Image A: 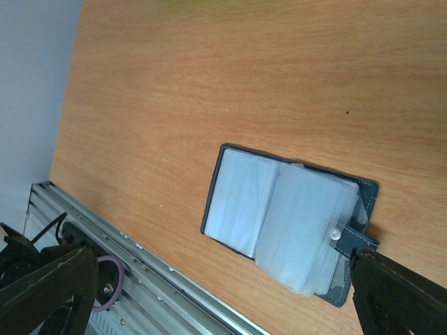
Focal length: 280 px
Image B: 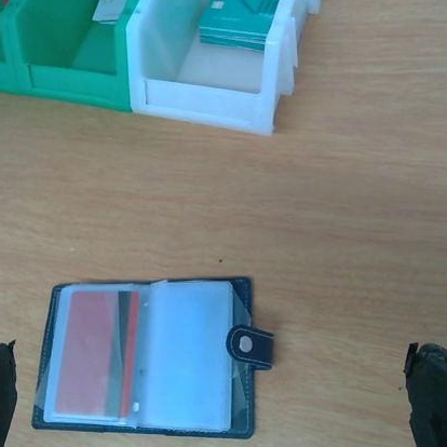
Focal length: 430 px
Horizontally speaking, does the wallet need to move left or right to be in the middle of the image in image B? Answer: right
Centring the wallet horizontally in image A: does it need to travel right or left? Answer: left
